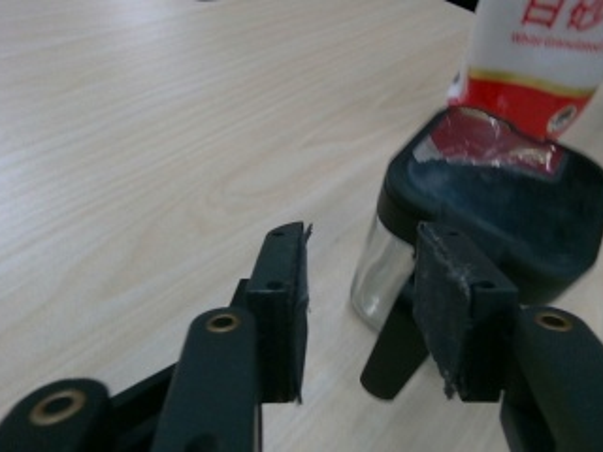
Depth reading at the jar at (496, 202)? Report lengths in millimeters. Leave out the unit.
141

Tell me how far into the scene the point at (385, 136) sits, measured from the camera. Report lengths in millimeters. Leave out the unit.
303

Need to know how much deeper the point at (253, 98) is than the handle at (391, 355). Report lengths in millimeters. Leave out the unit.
165

